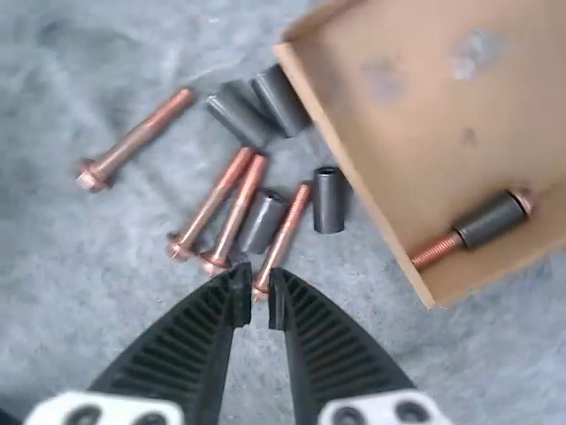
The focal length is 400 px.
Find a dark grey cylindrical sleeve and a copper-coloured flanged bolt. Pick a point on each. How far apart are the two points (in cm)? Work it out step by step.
Dark grey cylindrical sleeve: pixel (327, 199), depth ≈ 22.7 cm
Copper-coloured flanged bolt: pixel (283, 230), depth ≈ 23.7 cm
Offset across the image ≈ 3.1 cm
Depth offset = 23.7 - 22.7 = 1.0 cm
Straight-line distance = sqrt(offset across the image^2 + depth offset^2) = sqrt(3.1^2 + 1.0^2) = 3.3 cm
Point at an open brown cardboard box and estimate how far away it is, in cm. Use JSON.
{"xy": [416, 124], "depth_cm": 22.8}
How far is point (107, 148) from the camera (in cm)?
22.6
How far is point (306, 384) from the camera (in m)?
0.084
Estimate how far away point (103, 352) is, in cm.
26.6
